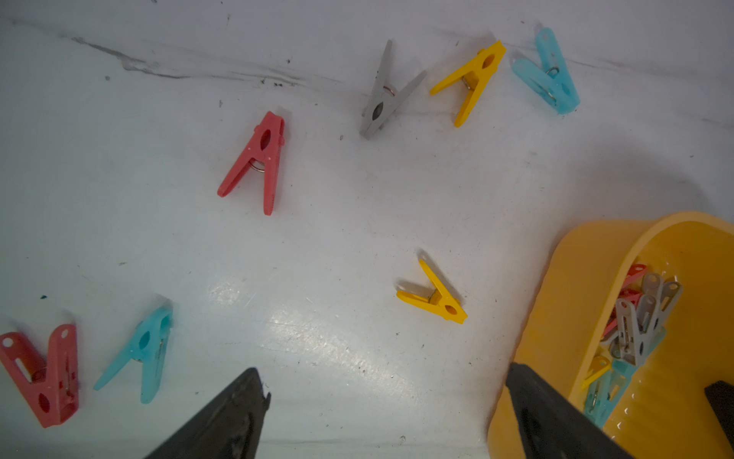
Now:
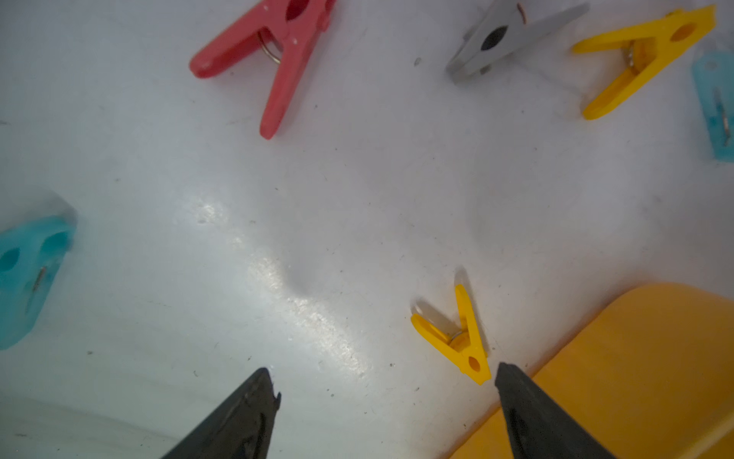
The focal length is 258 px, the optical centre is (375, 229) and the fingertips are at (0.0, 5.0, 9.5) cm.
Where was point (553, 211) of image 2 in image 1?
[464, 188]
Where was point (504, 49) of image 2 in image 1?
[387, 112]
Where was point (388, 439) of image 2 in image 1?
[416, 393]
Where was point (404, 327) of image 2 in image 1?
[395, 302]
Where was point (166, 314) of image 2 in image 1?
[237, 349]
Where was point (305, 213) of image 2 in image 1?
[305, 251]
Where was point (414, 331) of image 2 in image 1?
[403, 302]
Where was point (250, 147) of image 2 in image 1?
[261, 224]
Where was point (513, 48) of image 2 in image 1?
[393, 108]
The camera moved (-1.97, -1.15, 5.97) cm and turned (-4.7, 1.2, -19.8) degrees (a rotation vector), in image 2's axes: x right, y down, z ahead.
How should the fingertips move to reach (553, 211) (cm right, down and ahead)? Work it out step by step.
Match in image 1: (464, 188)
Lens distortion: small
With the camera's turn undone = (464, 188) rotated by (4.7, -1.2, 19.8) degrees = (471, 199)
Parallax in x = 471 - 553 = -82 px
Pixels from centre = 471 - 375 = 96 px
Depth = (focal length · move right - pixels from centre · move ahead) / parallax = (258 · (-1.97) - 96 · 5.97) / (-82) = (-508.26 - 573.12) / (-82) = -1081.38 / (-82) = 13.2 cm
Right of the camera = (x - centre x) · depth / focal length = (553 - 375) · 13.2 / 258 = 9.1 cm
Down from the camera = (y - centre y) · depth / focal length = (211 - 229) · 13.2 / 258 = -0.9 cm
Offset = (right, down, depth) - fingertips = (9.1, -0.9, 13.2) - (0.0, 5.0, 9.5) = (9.1, -5.9, 3.7) cm
Would the fingertips close on that exact spot? no
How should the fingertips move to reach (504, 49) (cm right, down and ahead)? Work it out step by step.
Match in image 1: (387, 112)
Lens distortion: small
With the camera's turn undone = (387, 112) rotated by (4.7, -1.2, 19.8) degrees = (426, 97)
Parallax in x = 426 - 504 = -78 px
Pixels from centre = 426 - 375 = 51 px
Depth = (focal length · move right - pixels from centre · move ahead) / parallax = (258 · (-1.97) - 51 · 5.97) / (-78) = (-508.26 - 304.47) / (-78) = -812.73 / (-78) = 10.4 cm
Right of the camera ≈ 5.2 cm
Down from the camera ≈ -6.8 cm
Offset = (right, down, depth) - fingertips = (5.2, -6.8, 10.4) - (0.0, 5.0, 9.5) = (5.2, -11.8, 0.9) cm
Would the fingertips close on that exact spot? no
